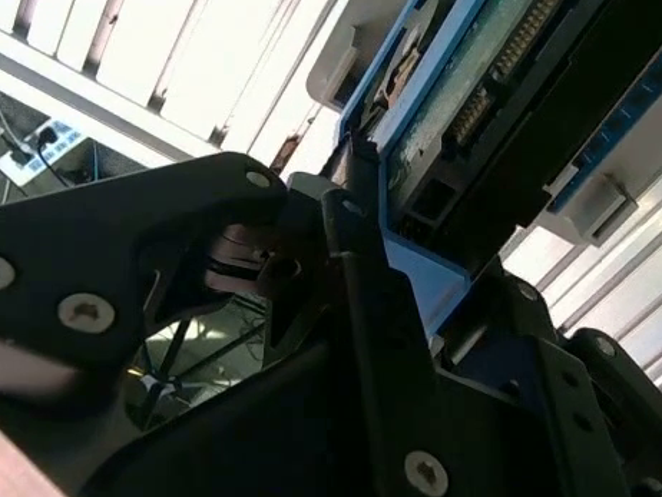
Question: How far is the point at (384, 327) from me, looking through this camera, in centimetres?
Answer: approx. 8.4 cm

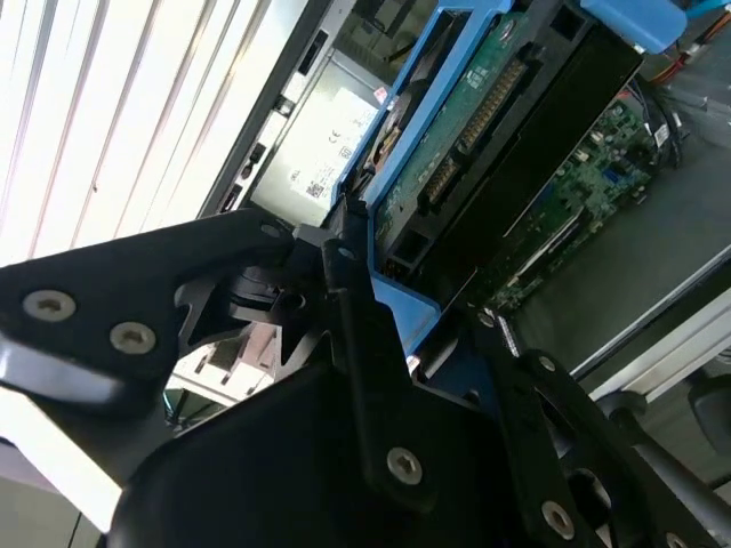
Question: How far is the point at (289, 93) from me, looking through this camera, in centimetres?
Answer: approx. 27.6 cm

